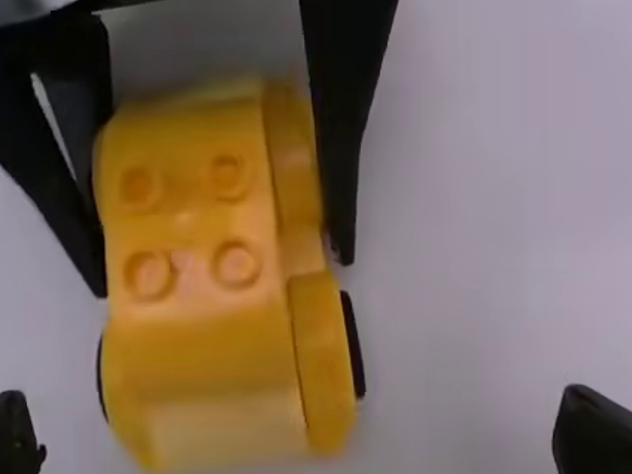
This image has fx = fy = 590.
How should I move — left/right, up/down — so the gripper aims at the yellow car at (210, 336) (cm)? left by 1.6cm, then up by 0.3cm
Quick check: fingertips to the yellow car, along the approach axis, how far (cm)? 1.8cm
